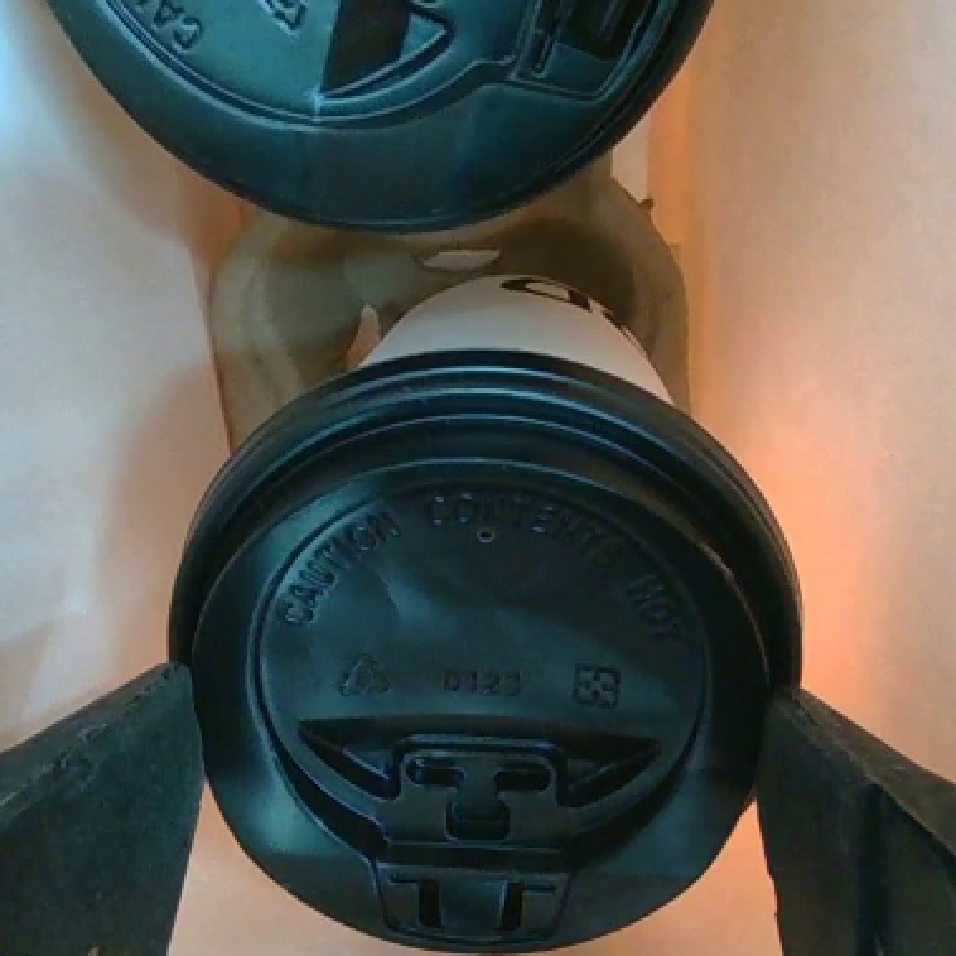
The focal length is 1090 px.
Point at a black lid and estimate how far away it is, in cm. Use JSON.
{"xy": [483, 621], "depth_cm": 13.5}
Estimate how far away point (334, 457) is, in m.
0.132
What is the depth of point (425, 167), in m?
0.157
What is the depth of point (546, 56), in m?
0.148
